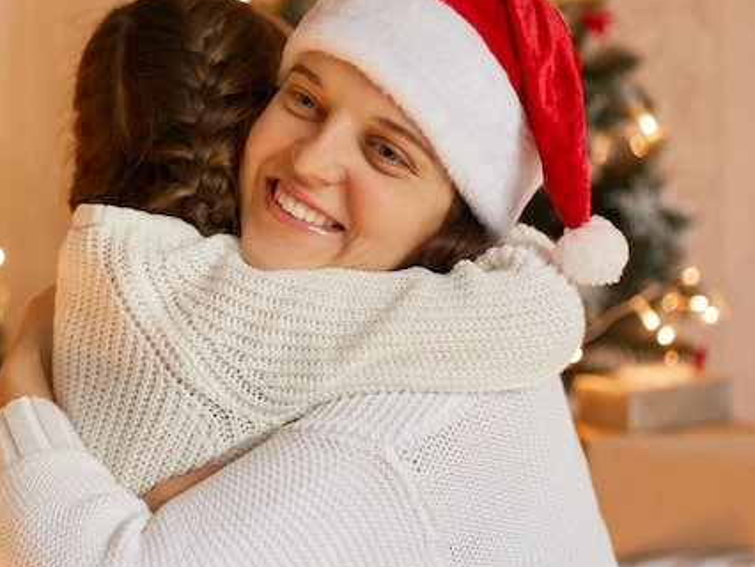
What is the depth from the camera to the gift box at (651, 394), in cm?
343.0
